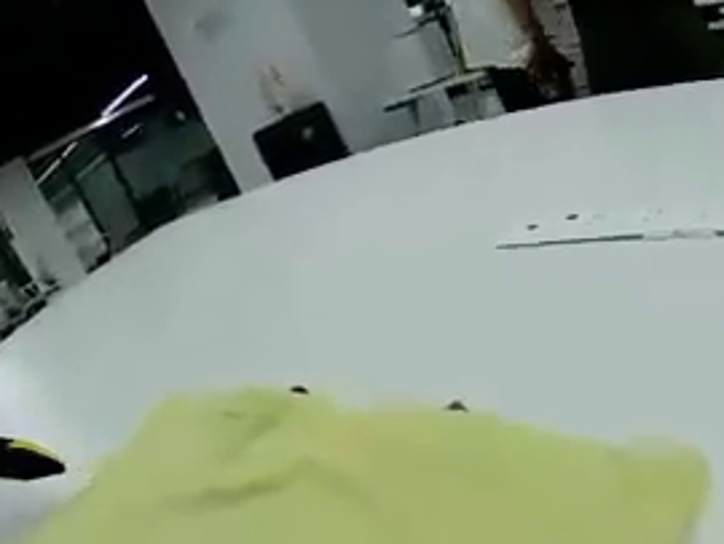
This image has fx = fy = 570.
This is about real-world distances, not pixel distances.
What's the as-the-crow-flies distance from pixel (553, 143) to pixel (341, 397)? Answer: 52.5 centimetres.
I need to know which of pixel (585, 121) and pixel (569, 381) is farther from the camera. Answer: Pixel (585, 121).
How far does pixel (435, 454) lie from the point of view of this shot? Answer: 24.1 centimetres.
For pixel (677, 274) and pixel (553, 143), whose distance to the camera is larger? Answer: Pixel (553, 143).
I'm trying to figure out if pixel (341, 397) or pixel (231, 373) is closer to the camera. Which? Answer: Pixel (341, 397).
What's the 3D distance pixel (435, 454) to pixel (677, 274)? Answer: 19.1 centimetres.
